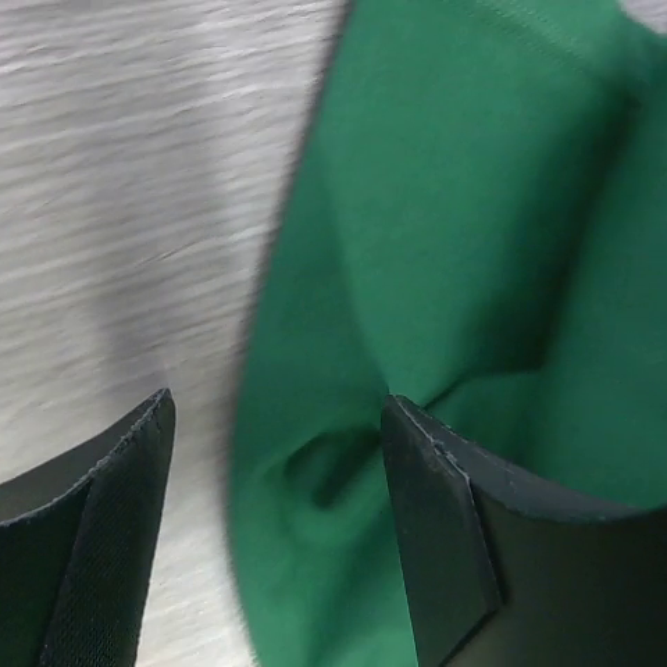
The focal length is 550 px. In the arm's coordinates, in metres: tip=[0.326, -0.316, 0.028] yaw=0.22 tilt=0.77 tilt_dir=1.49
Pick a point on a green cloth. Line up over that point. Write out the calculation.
Green cloth: at (507, 243)
Going straight down, the gripper lands at: (273, 394)
Offset right in the image ≈ 0.076 m
Offset up in the image ≈ 0.043 m
Image right, in the arm's axes = (cos(yaw), sin(yaw)) = (cos(0.22), sin(0.22)) = (0.976, 0.218)
Image up, in the arm's axes = (-sin(yaw), cos(yaw)) = (-0.218, 0.976)
Move = offset right * image right + offset up * image up = 0.076 * (0.976, 0.218) + 0.043 * (-0.218, 0.976) = (0.065, 0.059) m
Target = tip + move = (0.326, -0.316) + (0.065, 0.059) = (0.391, -0.257) m
Length of the move = sqrt(0.065^2 + 0.059^2) = 0.088 m
Lined up before moving (within 0.02 m)? 0.088 >= 0.02, so no
